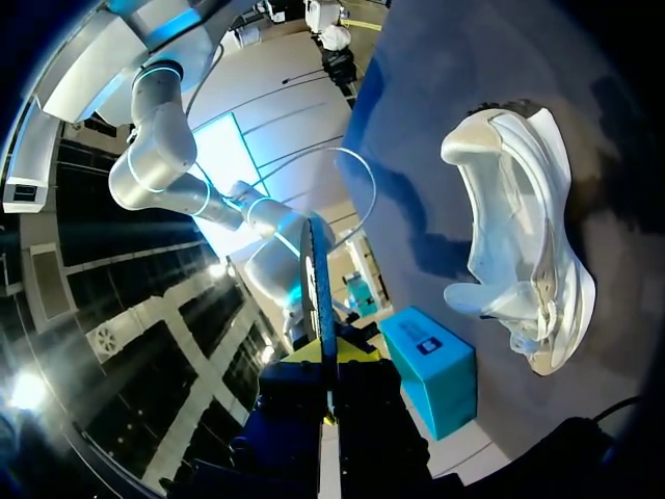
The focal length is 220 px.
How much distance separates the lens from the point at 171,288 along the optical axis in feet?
11.441

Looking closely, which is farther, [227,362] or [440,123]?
[227,362]

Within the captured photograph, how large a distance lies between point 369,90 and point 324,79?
2146 mm

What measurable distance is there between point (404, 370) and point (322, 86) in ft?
8.399

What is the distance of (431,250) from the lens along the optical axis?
0.457 meters

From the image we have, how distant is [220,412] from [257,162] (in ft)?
14.749

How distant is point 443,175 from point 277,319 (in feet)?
8.500

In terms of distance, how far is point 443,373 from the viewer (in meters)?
0.376

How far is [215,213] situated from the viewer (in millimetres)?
540

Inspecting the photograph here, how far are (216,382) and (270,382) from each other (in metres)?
4.916

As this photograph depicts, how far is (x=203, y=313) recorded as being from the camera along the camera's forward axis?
4113 mm

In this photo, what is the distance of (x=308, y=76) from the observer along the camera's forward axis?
1.806 meters

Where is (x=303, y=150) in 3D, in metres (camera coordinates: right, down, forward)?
(-0.263, -1.031, 1.986)

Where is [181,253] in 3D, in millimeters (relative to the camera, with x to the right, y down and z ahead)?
(-3340, -37, 4105)

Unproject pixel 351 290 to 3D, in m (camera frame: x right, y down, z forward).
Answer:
(0.187, 0.317, 1.927)

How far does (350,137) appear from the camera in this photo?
24.78 inches

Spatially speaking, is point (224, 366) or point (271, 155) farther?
point (224, 366)

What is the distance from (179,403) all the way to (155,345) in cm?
106.1

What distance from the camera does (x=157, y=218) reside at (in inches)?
143.16

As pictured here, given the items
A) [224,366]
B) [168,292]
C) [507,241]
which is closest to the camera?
[507,241]

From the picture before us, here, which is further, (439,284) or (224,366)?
(224,366)

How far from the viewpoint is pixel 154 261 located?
3243mm

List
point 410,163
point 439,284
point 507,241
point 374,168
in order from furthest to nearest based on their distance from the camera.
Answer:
point 374,168, point 439,284, point 410,163, point 507,241
